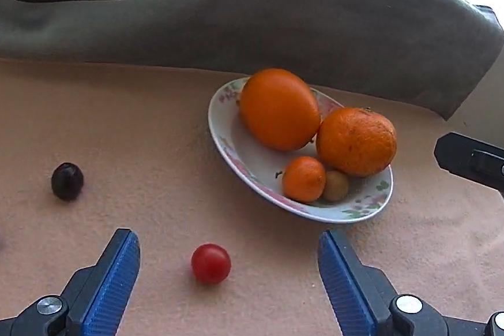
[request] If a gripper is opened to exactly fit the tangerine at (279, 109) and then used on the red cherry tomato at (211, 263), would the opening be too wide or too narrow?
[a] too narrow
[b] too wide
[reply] [b]
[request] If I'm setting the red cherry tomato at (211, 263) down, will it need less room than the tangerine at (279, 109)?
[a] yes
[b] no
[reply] [a]
